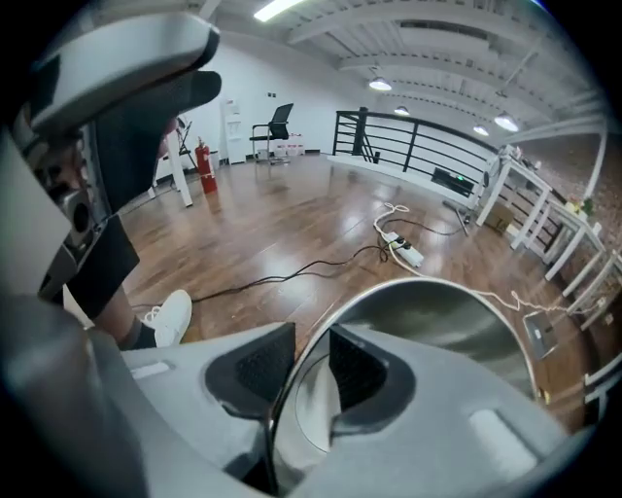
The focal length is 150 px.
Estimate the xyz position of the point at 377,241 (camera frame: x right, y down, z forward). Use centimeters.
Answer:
(29.5, -3.7, 64.6)

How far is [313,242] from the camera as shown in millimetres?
614

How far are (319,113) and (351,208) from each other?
3922mm

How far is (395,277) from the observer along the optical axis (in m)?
0.485

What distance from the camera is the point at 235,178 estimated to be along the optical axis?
1.407 m

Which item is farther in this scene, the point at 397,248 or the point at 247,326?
the point at 397,248

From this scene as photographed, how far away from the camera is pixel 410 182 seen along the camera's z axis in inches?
75.88

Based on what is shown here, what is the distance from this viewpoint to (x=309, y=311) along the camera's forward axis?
381 millimetres

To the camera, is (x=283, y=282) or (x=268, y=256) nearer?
(x=283, y=282)

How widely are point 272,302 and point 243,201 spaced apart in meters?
0.796

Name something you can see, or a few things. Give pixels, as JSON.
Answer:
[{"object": "wastebasket", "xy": [447, 321]}]

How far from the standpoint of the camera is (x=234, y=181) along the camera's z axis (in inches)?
51.76

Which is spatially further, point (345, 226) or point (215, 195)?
point (215, 195)

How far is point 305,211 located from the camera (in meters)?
0.831

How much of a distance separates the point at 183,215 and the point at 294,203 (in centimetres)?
76.5

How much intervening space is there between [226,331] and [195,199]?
1161 mm

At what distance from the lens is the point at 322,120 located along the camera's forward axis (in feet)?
10.454

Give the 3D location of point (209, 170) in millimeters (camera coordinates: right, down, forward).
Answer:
(-868, -657, 981)
